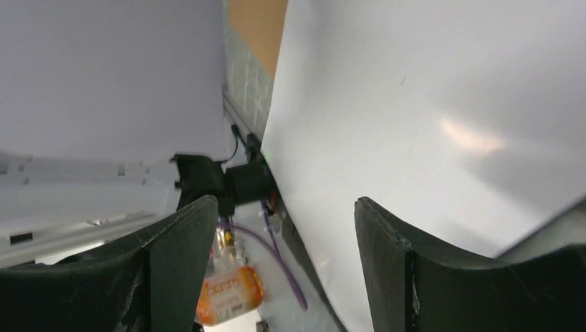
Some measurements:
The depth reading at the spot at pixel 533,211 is 146 mm.
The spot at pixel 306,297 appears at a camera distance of 461 mm.
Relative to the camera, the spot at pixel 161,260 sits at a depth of 89 mm.
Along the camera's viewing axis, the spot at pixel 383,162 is 240 mm out.
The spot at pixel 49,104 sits 559 mm from the camera.
